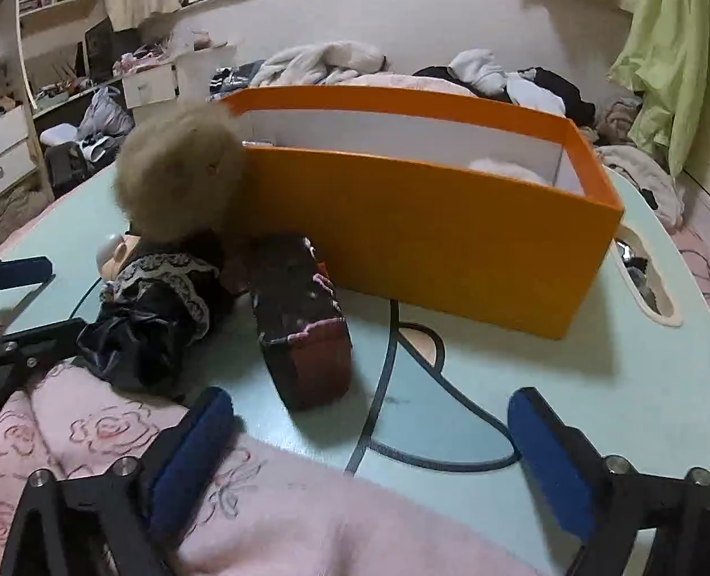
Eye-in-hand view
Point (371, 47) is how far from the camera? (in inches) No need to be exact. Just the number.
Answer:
43
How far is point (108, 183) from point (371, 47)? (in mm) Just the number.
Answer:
1165
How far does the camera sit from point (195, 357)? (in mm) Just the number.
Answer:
131
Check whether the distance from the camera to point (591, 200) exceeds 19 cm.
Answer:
No.
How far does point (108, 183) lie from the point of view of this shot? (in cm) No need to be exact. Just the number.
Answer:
30
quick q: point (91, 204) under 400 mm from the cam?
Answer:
Yes.
